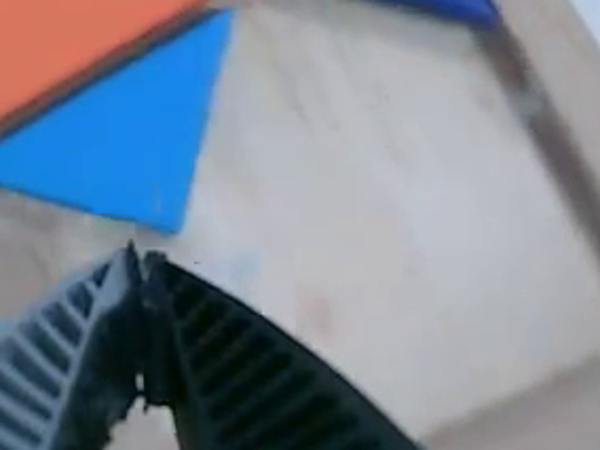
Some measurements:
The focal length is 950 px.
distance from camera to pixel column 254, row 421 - 3.9 inches
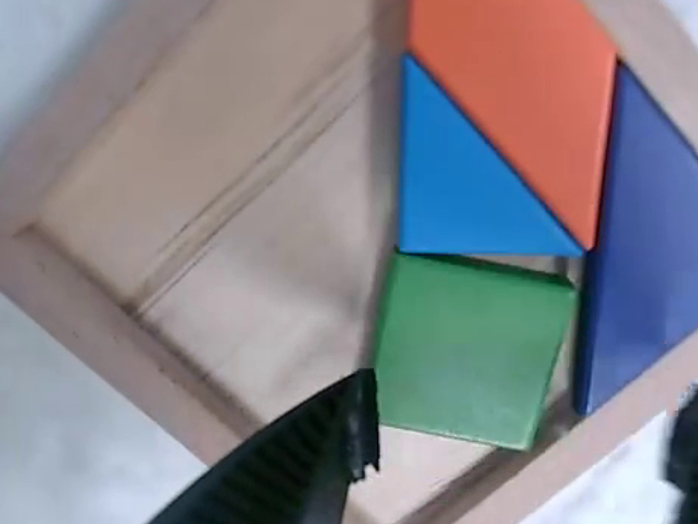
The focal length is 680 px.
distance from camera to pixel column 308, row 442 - 4.1 inches
